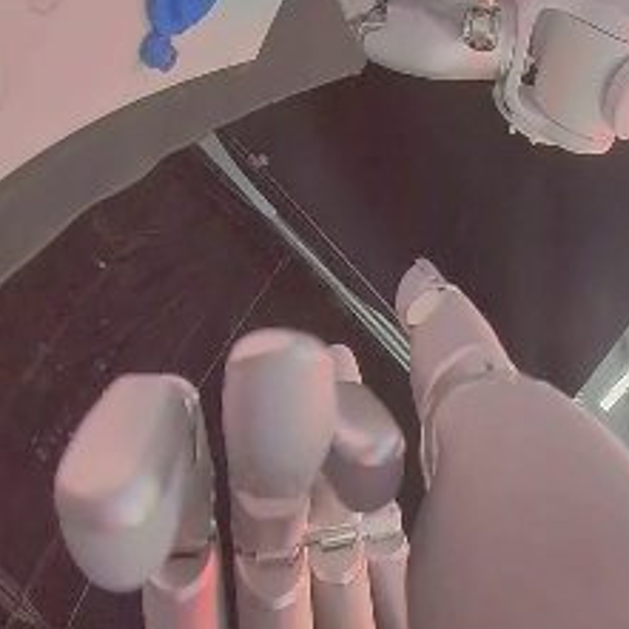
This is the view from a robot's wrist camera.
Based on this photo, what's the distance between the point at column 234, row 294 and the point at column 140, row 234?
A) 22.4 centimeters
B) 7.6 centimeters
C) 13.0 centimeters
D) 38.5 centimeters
A)
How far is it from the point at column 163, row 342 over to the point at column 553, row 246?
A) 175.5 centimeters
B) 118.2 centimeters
B)
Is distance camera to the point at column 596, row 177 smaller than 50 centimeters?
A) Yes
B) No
B)
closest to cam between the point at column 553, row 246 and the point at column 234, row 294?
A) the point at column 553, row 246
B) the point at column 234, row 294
B)
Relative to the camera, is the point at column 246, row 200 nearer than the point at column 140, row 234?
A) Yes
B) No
B)
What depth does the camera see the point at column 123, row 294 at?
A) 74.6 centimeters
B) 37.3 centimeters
A)
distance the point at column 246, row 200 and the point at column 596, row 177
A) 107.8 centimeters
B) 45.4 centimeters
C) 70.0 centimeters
A)
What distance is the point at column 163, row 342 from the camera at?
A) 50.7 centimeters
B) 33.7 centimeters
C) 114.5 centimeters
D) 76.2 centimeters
D)
